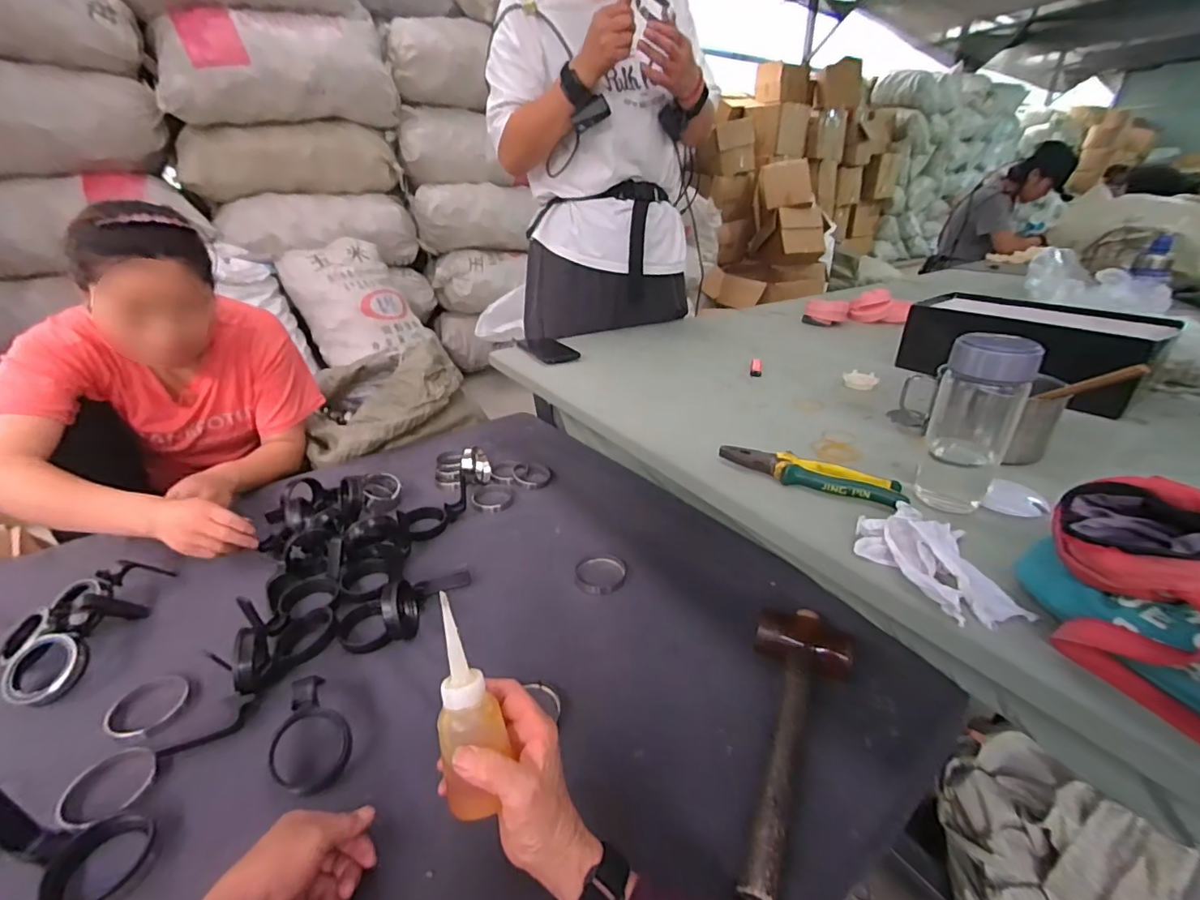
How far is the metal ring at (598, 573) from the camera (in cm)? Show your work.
Edge pixels: (575, 574), (627, 574)
Actual size across the view ≈ 7.5 cm
Size in the image = 627 − 575 = 52 px
Focal length ≈ 510 px
Depth = focal length × actual size / size in the image = 510 × 7.5 / 52 = 73.6 cm
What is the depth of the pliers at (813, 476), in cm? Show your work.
Edge pixels: (718, 451), (909, 499)
Actual size across the view ≈ 23.0 cm
Size in the image = √((909 − 718)² + (499 − 451)²) = 197 px
Depth = focal length × actual size / size in the image = 510 × 23.0 / 197 = 59.5 cm
